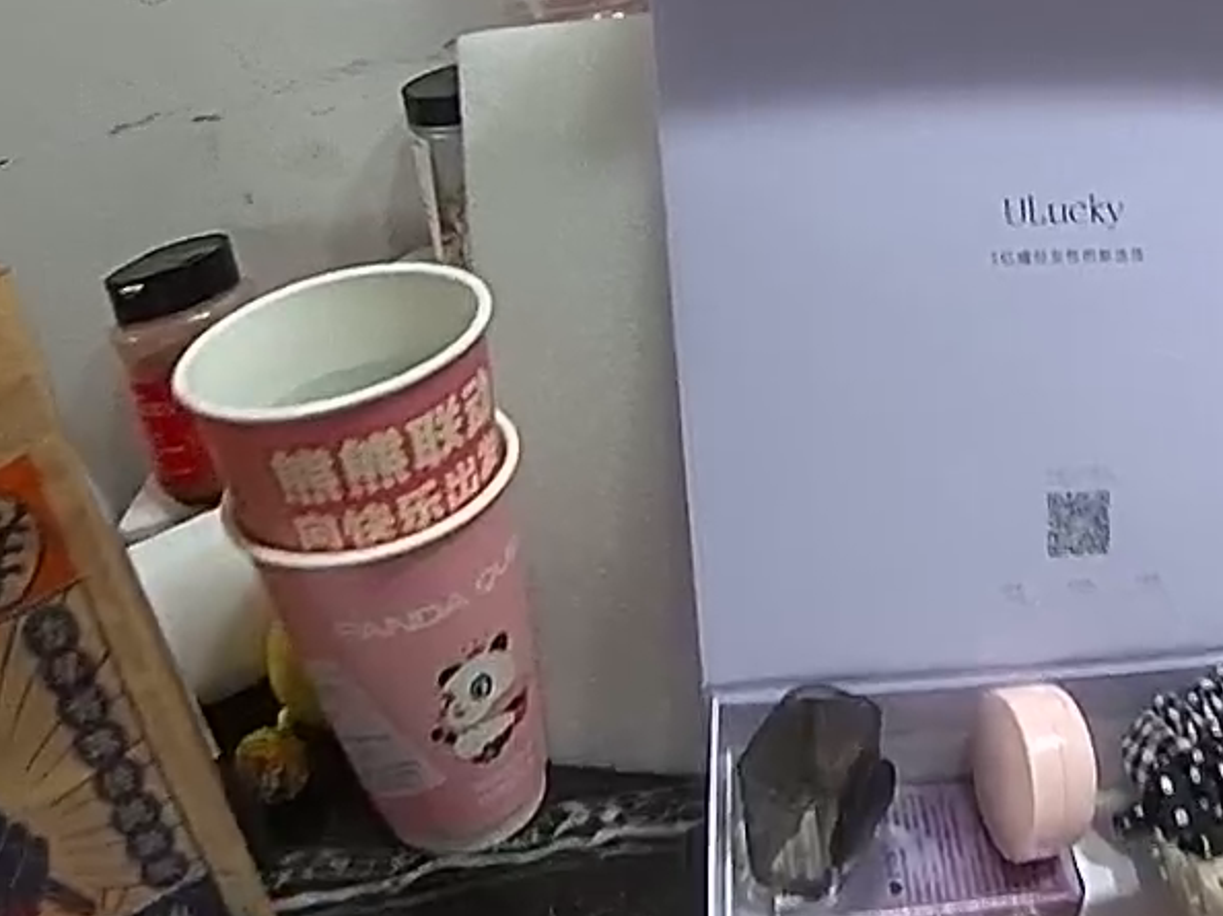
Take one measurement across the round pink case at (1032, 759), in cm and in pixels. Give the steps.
True span: about 4.9 cm
Edge pixels: (1019, 686), (1050, 856)
Apparent span = sqrt((1050 - 1019)^2 + (856 - 686)^2) = 173 px
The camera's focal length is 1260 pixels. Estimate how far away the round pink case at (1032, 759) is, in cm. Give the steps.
Depth = focal length * true span / apparent span = 1260 * 4.9 / 173 = 35.7 cm
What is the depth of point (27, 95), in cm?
47.3
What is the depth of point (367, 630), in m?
0.34
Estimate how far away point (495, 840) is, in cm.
41.0
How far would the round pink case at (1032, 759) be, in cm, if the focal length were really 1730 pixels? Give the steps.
Depth = focal length * true span / apparent span = 1730 * 4.9 / 173 = 49.0 cm
